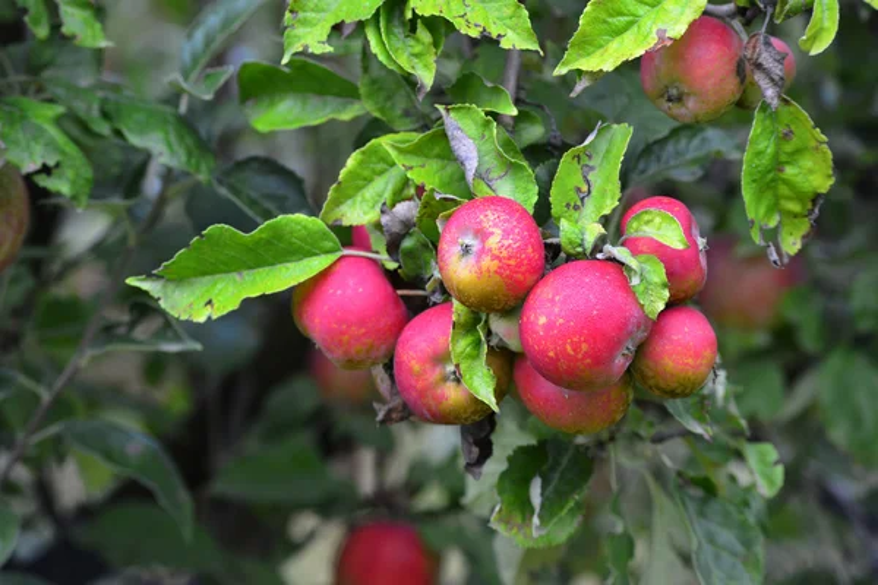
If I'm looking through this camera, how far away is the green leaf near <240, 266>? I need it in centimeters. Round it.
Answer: Approximately 77 centimeters.
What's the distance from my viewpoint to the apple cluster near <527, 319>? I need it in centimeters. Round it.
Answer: The depth is 70 centimeters.
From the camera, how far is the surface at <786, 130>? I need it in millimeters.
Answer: I'd say 750 millimeters.
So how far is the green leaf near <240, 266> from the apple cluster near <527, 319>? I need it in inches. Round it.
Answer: They're about 6 inches apart.
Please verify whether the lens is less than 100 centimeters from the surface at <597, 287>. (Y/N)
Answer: Y.
